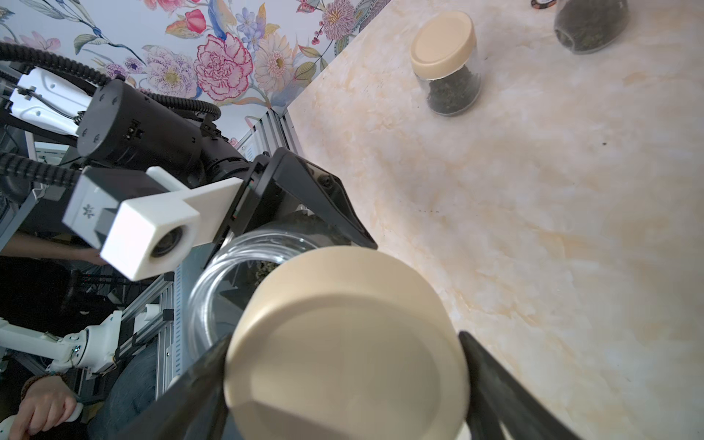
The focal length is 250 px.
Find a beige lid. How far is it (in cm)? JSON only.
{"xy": [345, 362], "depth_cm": 7.8}
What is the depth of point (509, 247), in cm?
31.1
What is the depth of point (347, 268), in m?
0.080
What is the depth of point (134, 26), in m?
0.500
